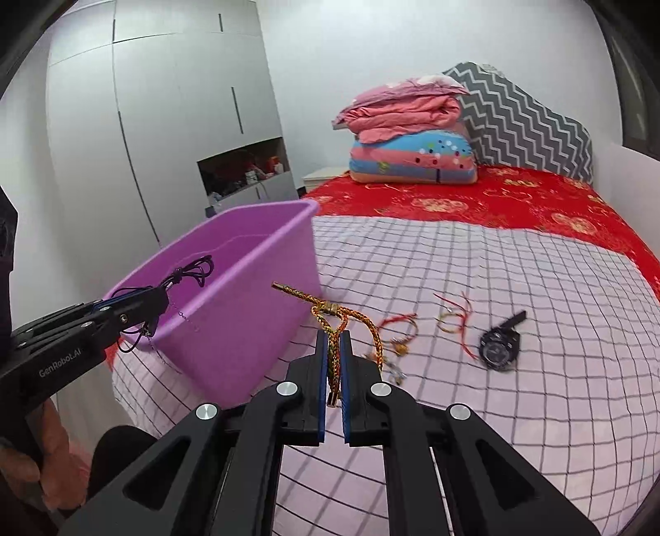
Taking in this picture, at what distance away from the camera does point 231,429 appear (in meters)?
0.062

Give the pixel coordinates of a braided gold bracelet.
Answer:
(330, 309)

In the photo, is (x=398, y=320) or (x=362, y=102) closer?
(x=398, y=320)

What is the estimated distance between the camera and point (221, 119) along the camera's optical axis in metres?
1.613

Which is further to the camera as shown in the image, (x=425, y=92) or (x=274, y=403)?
(x=425, y=92)

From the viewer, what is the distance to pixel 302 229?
392 mm

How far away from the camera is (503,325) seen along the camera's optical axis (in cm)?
33.7

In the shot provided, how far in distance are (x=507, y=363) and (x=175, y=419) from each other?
20.22 inches

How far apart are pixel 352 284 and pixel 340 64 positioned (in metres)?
2.102

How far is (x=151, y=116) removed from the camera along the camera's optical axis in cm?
111.4

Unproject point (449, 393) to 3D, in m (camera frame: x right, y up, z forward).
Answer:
(0.157, -0.150, 0.287)

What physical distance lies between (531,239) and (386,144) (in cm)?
79.5

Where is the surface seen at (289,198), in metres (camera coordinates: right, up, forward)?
(-0.435, 0.860, 2.521)

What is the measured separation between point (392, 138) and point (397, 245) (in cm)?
71.9

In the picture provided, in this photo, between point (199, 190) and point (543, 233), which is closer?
point (543, 233)

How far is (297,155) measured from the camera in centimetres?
233.4

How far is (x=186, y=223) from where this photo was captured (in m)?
1.609

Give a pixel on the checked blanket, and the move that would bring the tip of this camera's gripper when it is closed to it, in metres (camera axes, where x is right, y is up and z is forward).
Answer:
(516,412), offset (0.237, -0.133, 0.100)

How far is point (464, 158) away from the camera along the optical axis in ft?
3.071
